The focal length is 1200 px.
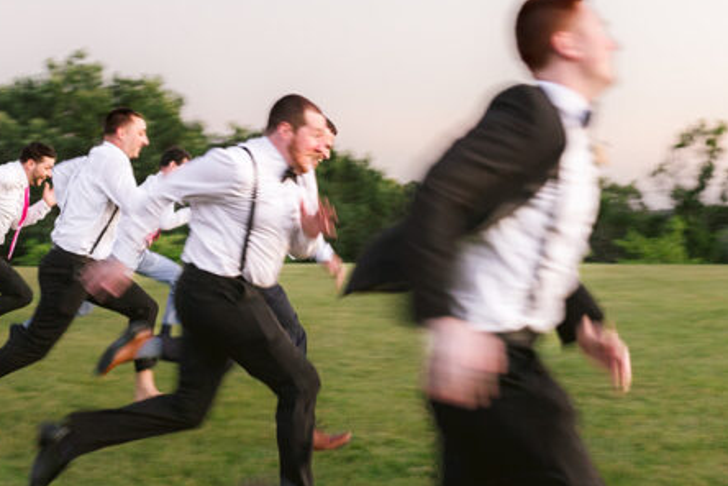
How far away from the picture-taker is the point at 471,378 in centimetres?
265

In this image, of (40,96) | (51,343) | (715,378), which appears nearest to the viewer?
(51,343)

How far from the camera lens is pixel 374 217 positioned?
5096cm

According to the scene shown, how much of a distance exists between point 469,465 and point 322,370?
696 centimetres

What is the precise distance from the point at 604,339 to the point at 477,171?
3.15 ft

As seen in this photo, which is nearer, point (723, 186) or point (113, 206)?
point (113, 206)

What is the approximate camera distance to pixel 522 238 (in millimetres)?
2985

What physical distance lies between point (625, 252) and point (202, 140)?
17114 millimetres

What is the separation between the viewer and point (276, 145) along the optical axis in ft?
19.3

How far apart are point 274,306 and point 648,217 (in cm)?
4281

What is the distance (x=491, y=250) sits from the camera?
299 cm

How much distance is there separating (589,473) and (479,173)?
0.89 meters

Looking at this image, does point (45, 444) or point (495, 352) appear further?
point (45, 444)

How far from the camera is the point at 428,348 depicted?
274 centimetres

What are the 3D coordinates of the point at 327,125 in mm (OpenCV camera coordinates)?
(-182, -582, 6007)

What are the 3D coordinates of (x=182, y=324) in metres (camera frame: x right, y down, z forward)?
(-0.85, 0.38, 5.62)

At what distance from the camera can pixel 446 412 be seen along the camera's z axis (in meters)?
3.09

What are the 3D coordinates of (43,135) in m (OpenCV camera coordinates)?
(-11.54, -3.85, 43.69)

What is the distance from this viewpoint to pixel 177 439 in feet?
23.9

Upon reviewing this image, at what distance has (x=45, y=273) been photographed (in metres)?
8.06

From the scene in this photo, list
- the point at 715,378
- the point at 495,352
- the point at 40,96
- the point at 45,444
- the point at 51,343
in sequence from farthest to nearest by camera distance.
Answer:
the point at 40,96, the point at 715,378, the point at 51,343, the point at 45,444, the point at 495,352

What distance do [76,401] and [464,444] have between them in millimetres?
6304

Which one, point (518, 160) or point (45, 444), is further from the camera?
point (45, 444)
